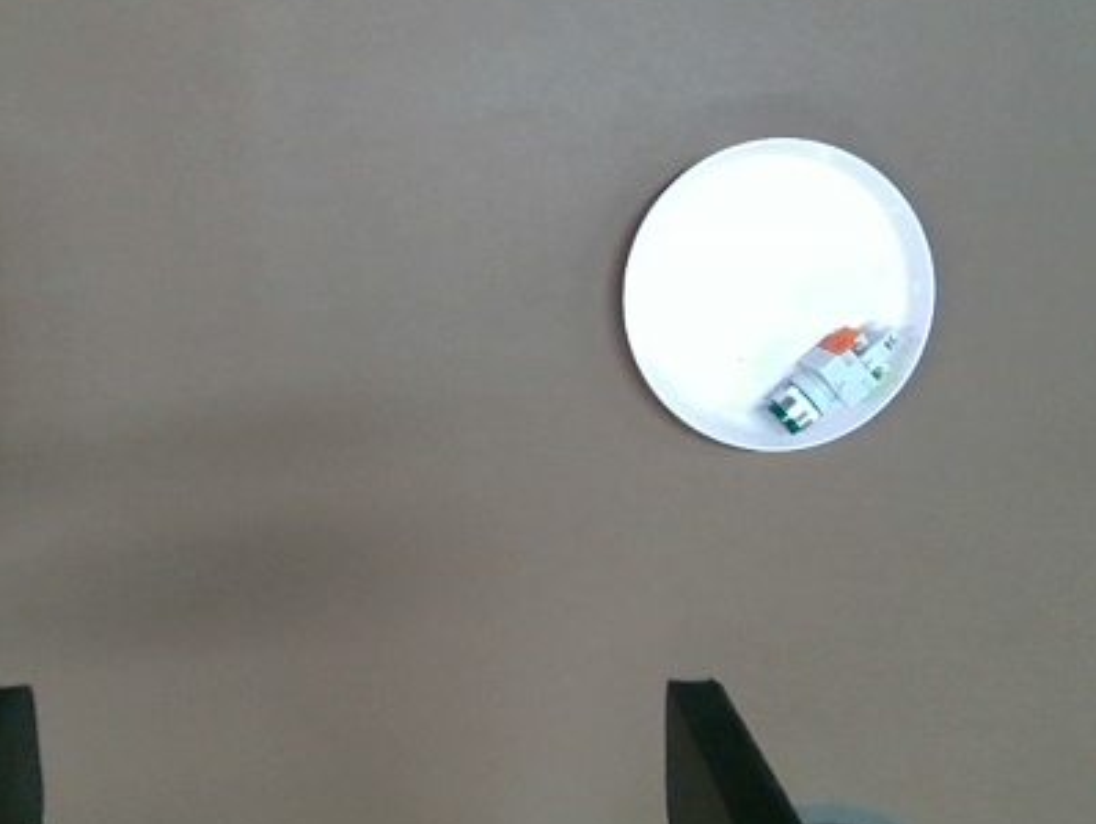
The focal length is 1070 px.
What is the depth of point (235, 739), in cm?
66.7
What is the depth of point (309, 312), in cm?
64.2
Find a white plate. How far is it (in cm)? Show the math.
Location: (780, 241)
Edge pixels: (709, 434), (848, 155)
Span in pixels = √((848 - 709)² + (434 - 155)²) = 312 px
Real span ≈ 18.4 cm
Depth = focal length × real span / span in pixels = 1070 × 18.4 / 312 = 63.1 cm
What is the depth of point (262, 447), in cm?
65.0
